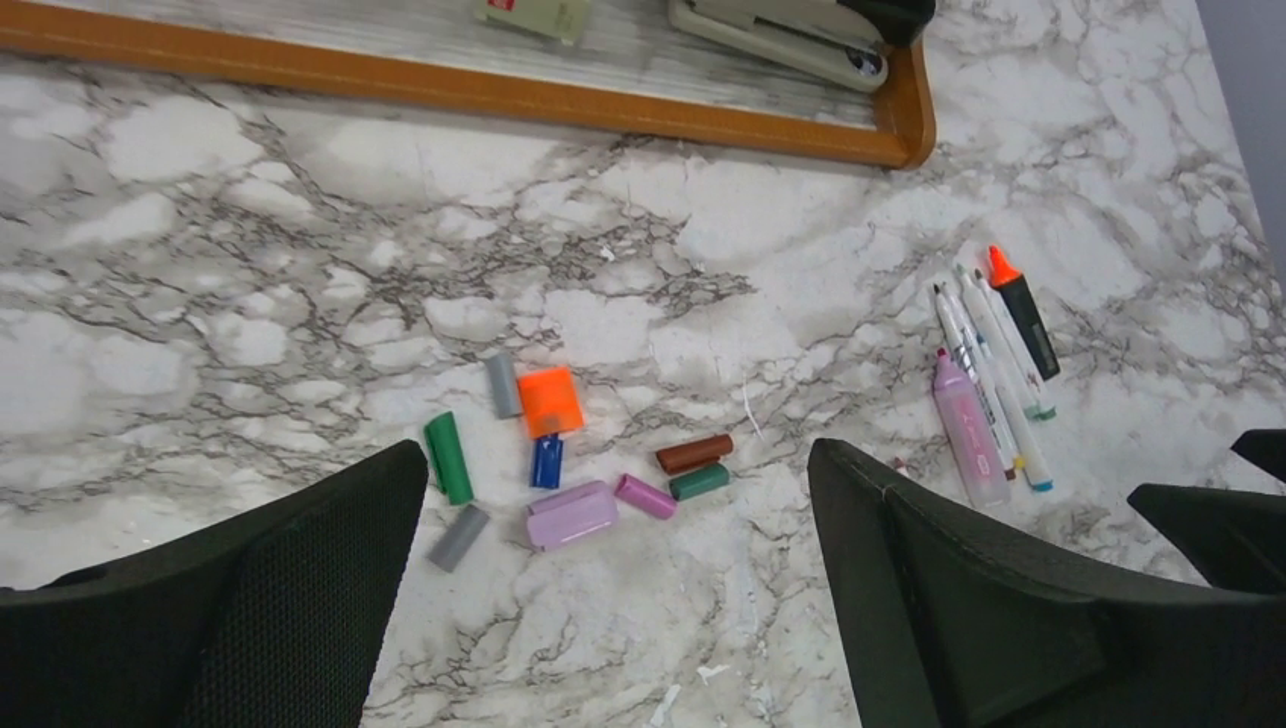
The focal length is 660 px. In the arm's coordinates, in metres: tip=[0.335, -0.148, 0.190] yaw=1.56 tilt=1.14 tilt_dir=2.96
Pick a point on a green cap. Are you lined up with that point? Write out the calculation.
Green cap: pixel (440, 431)
Spot straight below the gripper: (497, 494)
Offset right in the picture: about -0.028 m
Offset up in the picture: about 0.027 m
Picture right, in the arm's axes = (cos(yaw), sin(yaw)) = (cos(1.56), sin(1.56)) = (0.011, 1.000)
Picture up, in the arm's axes = (-sin(yaw), cos(yaw)) = (-1.000, 0.011)
Move = offset right * picture right + offset up * picture up = -0.028 * (0.011, 1.000) + 0.027 * (-1.000, 0.011) = (-0.027, -0.028) m
Goal = tip + move = (0.335, -0.148) + (-0.027, -0.028) = (0.308, -0.176) m
Length of the move = sqrt((-0.027)^2 + (-0.028)^2) = 0.039 m
Lined up (within 0.02 m)? 0.039 >= 0.02, so no
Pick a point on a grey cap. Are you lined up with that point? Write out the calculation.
Grey cap: pixel (457, 539)
Spot straight below the gripper: (497, 494)
Offset right in the picture: about -0.018 m
Offset up in the picture: about -0.021 m
Picture right, in the arm's axes = (cos(yaw), sin(yaw)) = (cos(1.56), sin(1.56)) = (0.011, 1.000)
Picture up, in the arm's axes = (-sin(yaw), cos(yaw)) = (-1.000, 0.011)
Move = offset right * picture right + offset up * picture up = -0.018 * (0.011, 1.000) + (-0.021) * (-1.000, 0.011) = (0.021, -0.018) m
Goal = tip + move = (0.335, -0.148) + (0.021, -0.018) = (0.356, -0.166) m
Length of the move = sqrt(0.021^2 + (-0.018)^2) = 0.028 m
Lined up (within 0.02 m)? 0.028 >= 0.02, so no
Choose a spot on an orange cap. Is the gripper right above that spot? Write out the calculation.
Orange cap: pixel (546, 390)
Spot straight below the gripper: (497, 494)
Offset right in the picture: about 0.018 m
Offset up in the picture: about 0.048 m
Picture right, in the arm's axes = (cos(yaw), sin(yaw)) = (cos(1.56), sin(1.56)) = (0.011, 1.000)
Picture up, in the arm's axes = (-sin(yaw), cos(yaw)) = (-1.000, 0.011)
Move = offset right * picture right + offset up * picture up = 0.018 * (0.011, 1.000) + 0.048 * (-1.000, 0.011) = (-0.048, 0.019) m
Goal = tip + move = (0.335, -0.148) + (-0.048, 0.019) = (0.287, -0.129) m
Length of the move = sqrt((-0.048)^2 + 0.019^2) = 0.052 m
Lined up (within 0.02 m)? 0.052 >= 0.02, so no
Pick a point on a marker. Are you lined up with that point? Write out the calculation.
Marker: pixel (1006, 276)
Spot straight below the gripper: (497, 494)
Offset right in the picture: about 0.332 m
Offset up in the picture: about 0.151 m
Picture right, in the arm's axes = (cos(yaw), sin(yaw)) = (cos(1.56), sin(1.56)) = (0.011, 1.000)
Picture up, in the arm's axes = (-sin(yaw), cos(yaw)) = (-1.000, 0.011)
Move = offset right * picture right + offset up * picture up = 0.332 * (0.011, 1.000) + 0.151 * (-1.000, 0.011) = (-0.147, 0.334) m
Goal = tip + move = (0.335, -0.148) + (-0.147, 0.334) = (0.188, 0.186) m
Length of the move = sqrt((-0.147)^2 + 0.334^2) = 0.365 m
Lined up (within 0.02 m)? 0.365 >= 0.02, so no
